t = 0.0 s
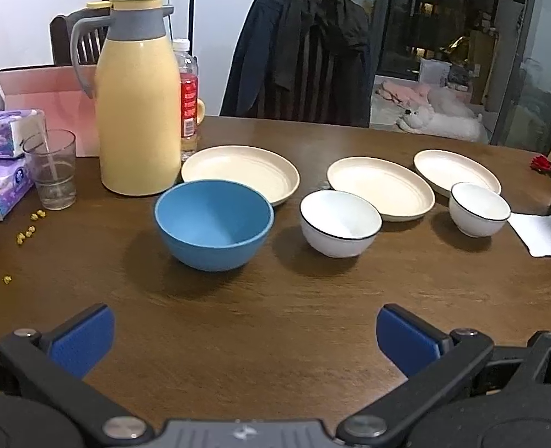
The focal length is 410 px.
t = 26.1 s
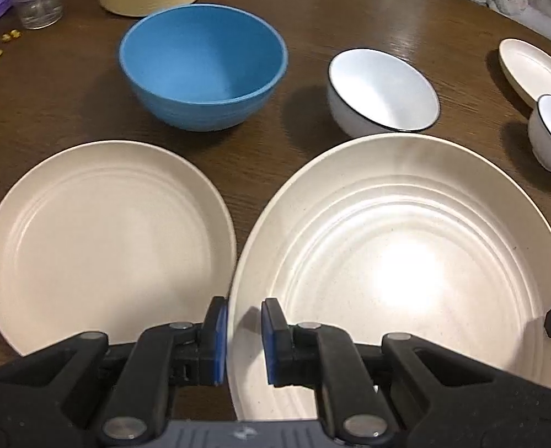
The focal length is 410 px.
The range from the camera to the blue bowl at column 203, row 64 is 401 mm.
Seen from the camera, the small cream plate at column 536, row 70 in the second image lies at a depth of 561 mm.
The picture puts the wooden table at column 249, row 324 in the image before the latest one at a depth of 466 mm.
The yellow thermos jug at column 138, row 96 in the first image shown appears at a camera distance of 551 mm.
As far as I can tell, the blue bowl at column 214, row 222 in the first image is 578 mm from the camera.
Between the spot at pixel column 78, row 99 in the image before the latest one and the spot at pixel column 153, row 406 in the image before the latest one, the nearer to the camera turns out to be the spot at pixel column 153, row 406 in the image before the latest one.
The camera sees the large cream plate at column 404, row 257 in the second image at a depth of 203 mm.
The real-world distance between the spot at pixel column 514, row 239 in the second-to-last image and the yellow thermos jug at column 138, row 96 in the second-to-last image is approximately 681 mm.
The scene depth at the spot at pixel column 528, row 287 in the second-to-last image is 565 mm.
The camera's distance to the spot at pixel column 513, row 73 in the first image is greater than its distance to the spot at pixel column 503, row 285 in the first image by 1759 mm.
